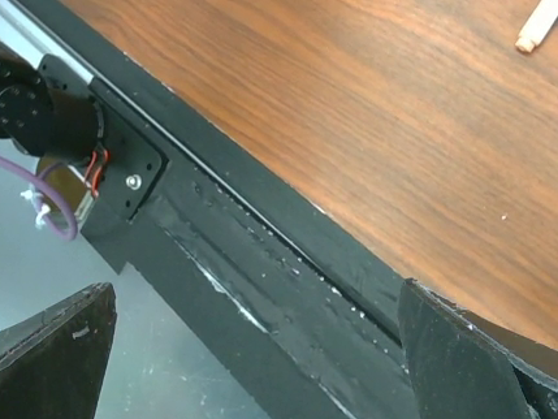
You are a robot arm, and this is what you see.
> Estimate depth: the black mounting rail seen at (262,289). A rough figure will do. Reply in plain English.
The black mounting rail seen at (262,289) has a depth from the camera of 40 cm.
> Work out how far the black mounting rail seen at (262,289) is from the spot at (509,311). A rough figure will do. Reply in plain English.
Straight-line distance, the black mounting rail seen at (262,289) to the spot at (509,311): 17 cm.
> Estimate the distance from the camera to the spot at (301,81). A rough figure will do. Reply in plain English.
From the viewpoint of this photo, the spot at (301,81) is 39 cm away.
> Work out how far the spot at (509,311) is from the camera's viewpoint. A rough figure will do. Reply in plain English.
In this image, the depth of the spot at (509,311) is roughly 32 cm.
